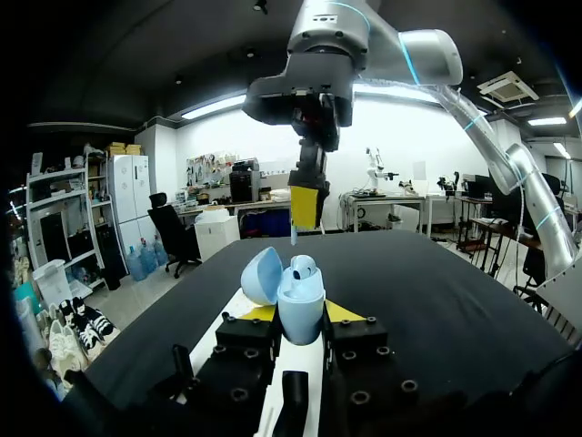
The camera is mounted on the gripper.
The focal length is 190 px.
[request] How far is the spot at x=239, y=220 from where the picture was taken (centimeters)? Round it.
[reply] Roughly 280 centimeters from the viewpoint.
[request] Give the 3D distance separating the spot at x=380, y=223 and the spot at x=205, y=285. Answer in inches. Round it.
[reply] Roughly 124 inches in a straight line.
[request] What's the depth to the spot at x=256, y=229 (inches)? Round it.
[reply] About 111 inches from the camera.
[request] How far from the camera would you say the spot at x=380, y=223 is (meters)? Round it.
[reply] It's about 3.11 meters away.
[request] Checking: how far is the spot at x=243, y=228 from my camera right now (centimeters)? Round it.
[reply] Somewhere near 282 centimeters.
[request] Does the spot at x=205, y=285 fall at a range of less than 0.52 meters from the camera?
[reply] yep
